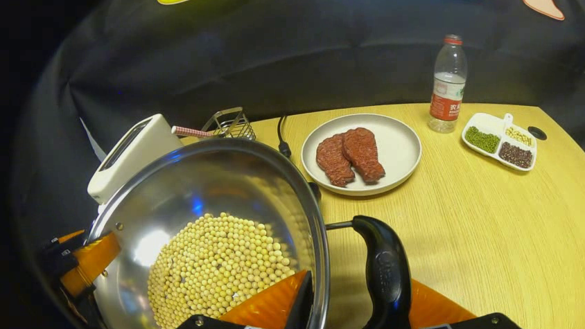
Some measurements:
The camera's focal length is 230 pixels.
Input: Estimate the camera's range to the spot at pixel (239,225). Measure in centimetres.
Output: Around 21 centimeters
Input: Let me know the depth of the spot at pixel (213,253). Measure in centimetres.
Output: Around 19 centimeters
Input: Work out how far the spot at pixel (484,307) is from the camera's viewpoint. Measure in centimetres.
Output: Around 13 centimeters
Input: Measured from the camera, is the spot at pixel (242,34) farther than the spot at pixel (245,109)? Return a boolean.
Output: False
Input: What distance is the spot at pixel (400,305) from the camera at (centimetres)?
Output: Around 7 centimeters
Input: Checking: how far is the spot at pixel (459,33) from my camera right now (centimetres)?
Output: Around 30 centimeters
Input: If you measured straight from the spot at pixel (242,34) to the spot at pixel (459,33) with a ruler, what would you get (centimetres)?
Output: Around 47 centimeters
